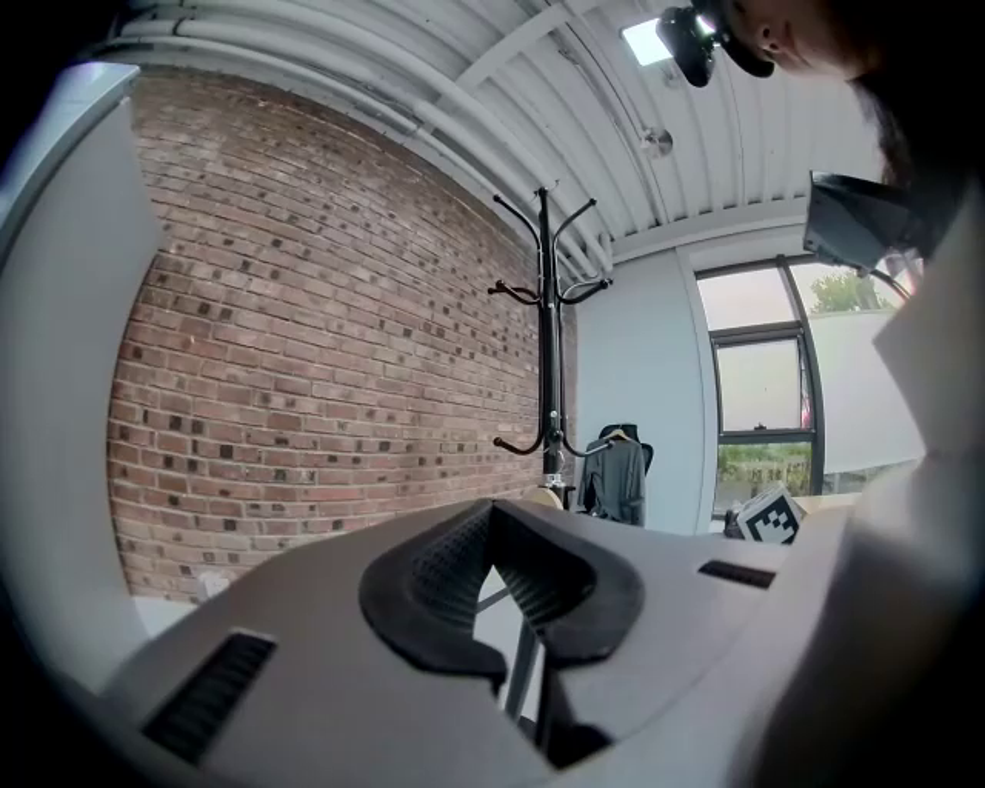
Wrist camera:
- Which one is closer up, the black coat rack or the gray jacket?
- the black coat rack
